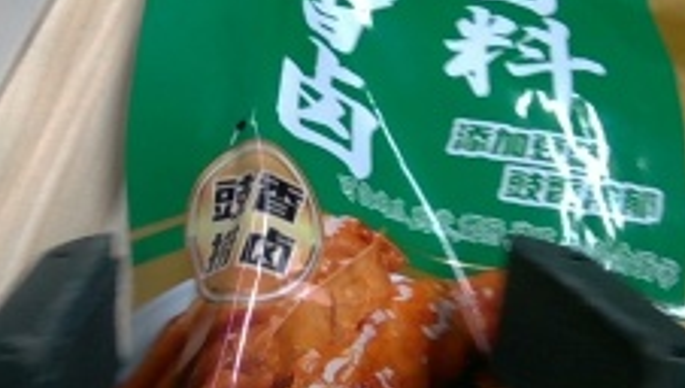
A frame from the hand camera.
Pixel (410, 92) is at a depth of 12.8 cm.
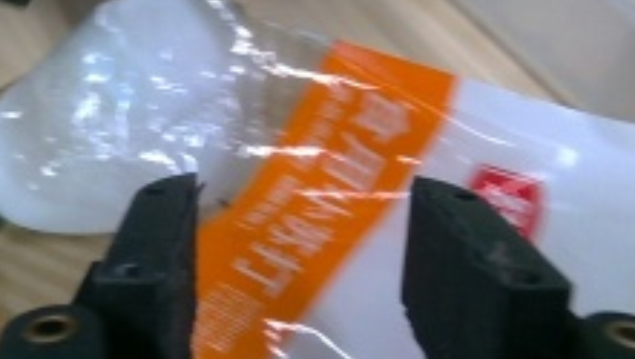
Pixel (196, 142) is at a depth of 17.1 cm.
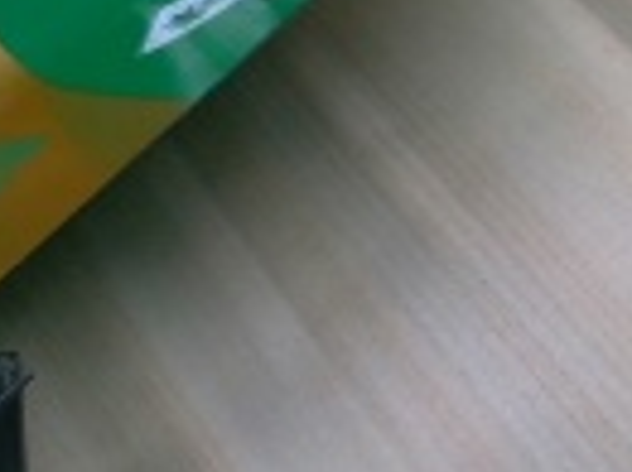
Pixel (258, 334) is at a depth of 14.2 cm.
